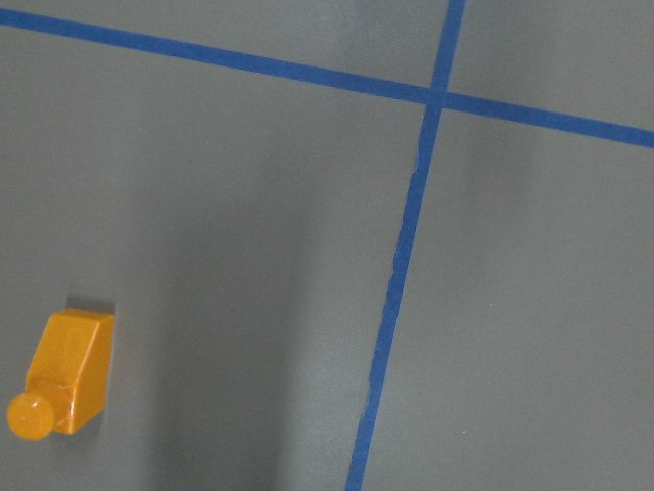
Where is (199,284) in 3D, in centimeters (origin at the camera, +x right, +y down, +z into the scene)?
(-8.2, 2.6, 30.1)

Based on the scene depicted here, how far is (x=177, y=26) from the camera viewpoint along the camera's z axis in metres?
0.291

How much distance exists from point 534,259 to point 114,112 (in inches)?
10.92

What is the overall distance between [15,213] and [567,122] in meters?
0.350

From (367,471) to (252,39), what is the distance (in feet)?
0.924

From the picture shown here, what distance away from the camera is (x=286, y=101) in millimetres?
292

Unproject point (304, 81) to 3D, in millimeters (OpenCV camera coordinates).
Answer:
(-15, -100, 291)

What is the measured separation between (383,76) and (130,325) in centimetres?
22.4

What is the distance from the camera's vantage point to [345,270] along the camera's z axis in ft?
0.975

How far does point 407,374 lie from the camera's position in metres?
0.300

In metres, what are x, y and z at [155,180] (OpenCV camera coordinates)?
(-0.108, -0.040, 0.297)

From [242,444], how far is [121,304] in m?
0.120

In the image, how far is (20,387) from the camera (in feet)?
1.012

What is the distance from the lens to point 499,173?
0.291 meters

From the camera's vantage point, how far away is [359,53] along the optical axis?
289mm

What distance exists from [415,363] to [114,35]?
0.278 m

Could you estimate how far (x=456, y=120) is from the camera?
0.950 ft

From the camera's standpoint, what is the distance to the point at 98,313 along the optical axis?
0.301 m
